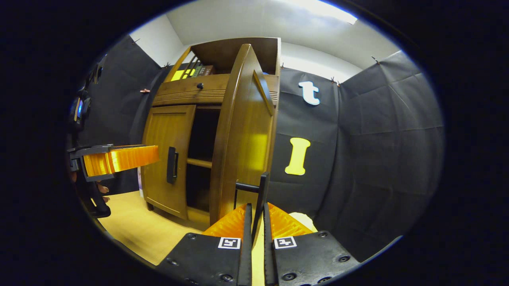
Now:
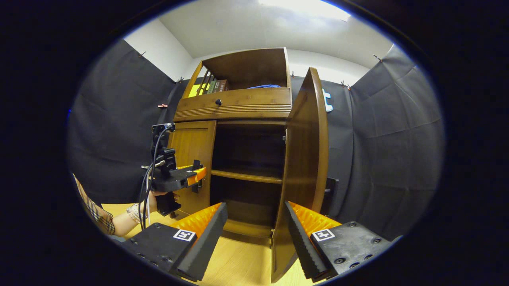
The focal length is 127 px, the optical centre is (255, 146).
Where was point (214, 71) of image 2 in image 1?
[201, 57]
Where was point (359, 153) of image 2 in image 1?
[343, 149]
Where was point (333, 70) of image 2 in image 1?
[326, 66]
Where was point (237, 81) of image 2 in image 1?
[224, 67]
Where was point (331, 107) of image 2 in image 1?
[317, 101]
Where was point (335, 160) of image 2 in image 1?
[318, 154]
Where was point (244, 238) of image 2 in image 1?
hidden
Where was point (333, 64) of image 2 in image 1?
[327, 62]
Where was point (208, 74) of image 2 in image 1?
[195, 59]
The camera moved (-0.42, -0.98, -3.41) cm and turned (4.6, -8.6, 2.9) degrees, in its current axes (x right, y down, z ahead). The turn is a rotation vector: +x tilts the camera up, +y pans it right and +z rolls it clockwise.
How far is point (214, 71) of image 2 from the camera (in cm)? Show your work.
Match in image 1: (201, 57)
Lens distortion: too large to triangulate
Estimated depth ≈ 75.8 cm
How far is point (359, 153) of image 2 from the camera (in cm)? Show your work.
Match in image 1: (343, 149)
Lens distortion: too large to triangulate
Estimated depth ≈ 76.1 cm
